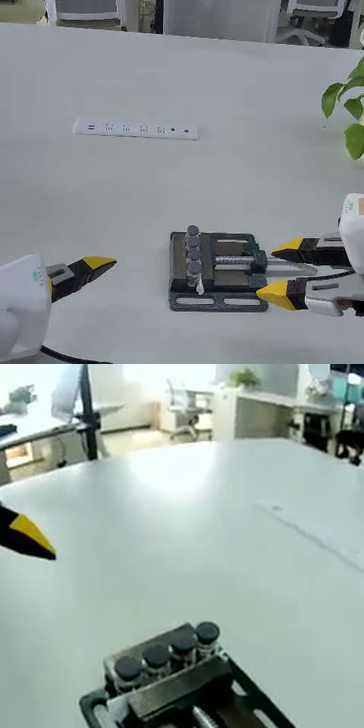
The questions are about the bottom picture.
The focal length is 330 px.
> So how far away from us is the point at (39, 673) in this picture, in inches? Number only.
10
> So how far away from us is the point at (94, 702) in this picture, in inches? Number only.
9
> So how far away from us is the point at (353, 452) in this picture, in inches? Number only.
131
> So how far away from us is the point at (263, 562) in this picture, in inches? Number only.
17
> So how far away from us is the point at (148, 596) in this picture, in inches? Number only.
14
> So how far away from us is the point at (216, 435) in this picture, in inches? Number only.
154
